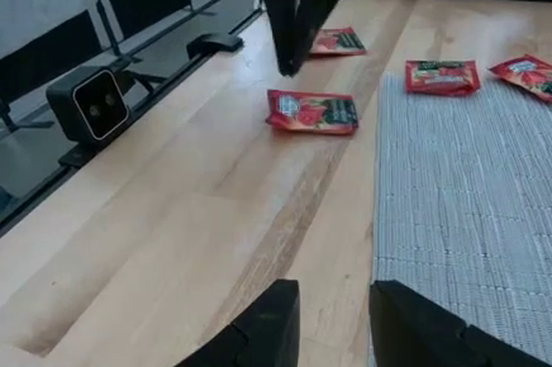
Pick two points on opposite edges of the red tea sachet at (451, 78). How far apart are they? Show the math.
True size ≈ 6.4 cm
Edges: (405, 78), (477, 78)
Size in the image = 477 − 405 = 72 px
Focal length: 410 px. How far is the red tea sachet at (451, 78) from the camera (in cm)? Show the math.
Depth = focal length × true size ÷ size in the image = 410 × 6.4 ÷ 72 = 36.4 cm
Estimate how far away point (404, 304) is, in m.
0.085
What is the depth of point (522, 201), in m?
0.266
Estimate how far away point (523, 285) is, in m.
0.221
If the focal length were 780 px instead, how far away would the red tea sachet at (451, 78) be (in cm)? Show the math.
Depth = focal length × true size ÷ size in the image = 780 × 6.4 ÷ 72 = 69.3 cm
